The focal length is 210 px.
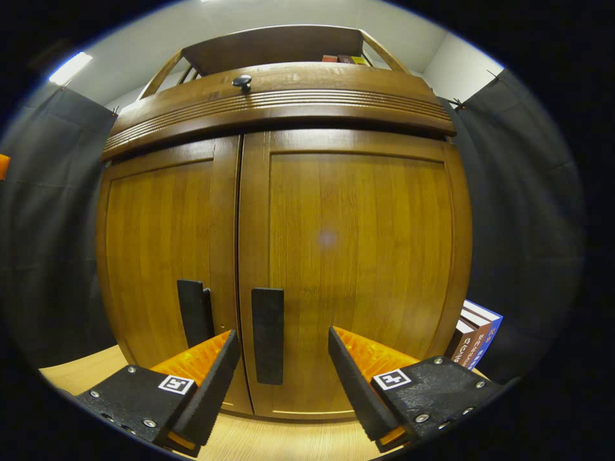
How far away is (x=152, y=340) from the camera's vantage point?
0.206 m

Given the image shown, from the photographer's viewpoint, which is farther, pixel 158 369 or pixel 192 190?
pixel 192 190

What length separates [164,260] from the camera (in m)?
0.211

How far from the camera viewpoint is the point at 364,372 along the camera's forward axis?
7.9cm

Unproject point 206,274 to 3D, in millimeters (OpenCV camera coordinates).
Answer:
(-117, 60, 214)

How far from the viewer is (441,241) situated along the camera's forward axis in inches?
8.29

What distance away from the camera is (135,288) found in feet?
0.681

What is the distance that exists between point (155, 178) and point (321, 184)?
0.731 feet

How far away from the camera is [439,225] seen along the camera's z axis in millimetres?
211

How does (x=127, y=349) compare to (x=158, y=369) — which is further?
(x=127, y=349)

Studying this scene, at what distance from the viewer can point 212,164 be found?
0.717ft

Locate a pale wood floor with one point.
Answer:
(273, 442)

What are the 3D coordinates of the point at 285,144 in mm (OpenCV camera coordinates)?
(-22, -113, 217)

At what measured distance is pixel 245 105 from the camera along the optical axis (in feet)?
0.682

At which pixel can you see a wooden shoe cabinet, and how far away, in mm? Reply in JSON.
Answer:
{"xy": [280, 256], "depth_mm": 214}

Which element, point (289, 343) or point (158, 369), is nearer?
point (158, 369)

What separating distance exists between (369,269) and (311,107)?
223 millimetres

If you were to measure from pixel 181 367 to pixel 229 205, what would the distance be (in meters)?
0.191

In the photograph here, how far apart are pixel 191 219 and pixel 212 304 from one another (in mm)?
121
